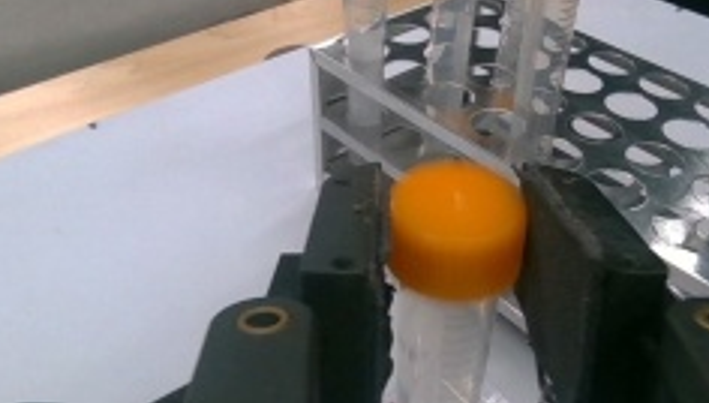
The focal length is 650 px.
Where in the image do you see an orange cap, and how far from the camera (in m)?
[455, 236], 0.076 m

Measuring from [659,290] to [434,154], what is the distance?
0.182 metres

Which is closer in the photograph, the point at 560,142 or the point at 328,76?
the point at 560,142

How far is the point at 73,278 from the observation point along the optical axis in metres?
0.269

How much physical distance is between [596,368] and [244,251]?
23.0 cm

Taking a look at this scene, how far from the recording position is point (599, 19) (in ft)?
1.502

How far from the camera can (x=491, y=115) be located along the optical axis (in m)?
0.225

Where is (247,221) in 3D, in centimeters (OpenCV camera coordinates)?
(-4.8, 0.9, 29.6)

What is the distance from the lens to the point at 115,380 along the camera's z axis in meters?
0.231

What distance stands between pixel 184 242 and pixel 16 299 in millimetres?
68

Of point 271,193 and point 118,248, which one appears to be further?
point 271,193

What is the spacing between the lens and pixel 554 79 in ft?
0.725

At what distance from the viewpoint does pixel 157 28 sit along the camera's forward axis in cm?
204.6

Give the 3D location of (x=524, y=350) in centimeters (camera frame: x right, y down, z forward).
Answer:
(6.3, 5.5, 23.8)

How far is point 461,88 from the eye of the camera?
0.239 metres

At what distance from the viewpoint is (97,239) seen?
287 mm

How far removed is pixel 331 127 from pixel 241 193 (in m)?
0.062

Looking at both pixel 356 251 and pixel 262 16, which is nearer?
pixel 356 251
